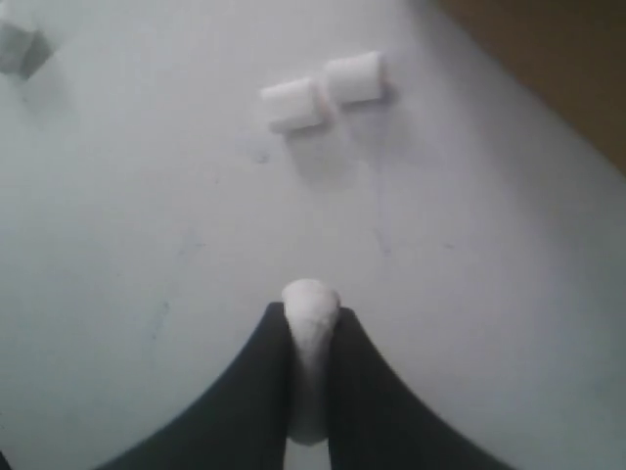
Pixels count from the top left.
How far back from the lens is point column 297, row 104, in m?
Approx. 0.236 m.
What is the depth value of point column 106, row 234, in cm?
Approx. 27.4 cm.
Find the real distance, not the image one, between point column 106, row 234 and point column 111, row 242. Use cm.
Approx. 0.5 cm.
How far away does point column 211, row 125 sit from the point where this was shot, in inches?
Approx. 10.2 in.
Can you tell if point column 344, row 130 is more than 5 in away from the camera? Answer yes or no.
Yes.
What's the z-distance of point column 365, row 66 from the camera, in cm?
Approx. 22.7 cm.
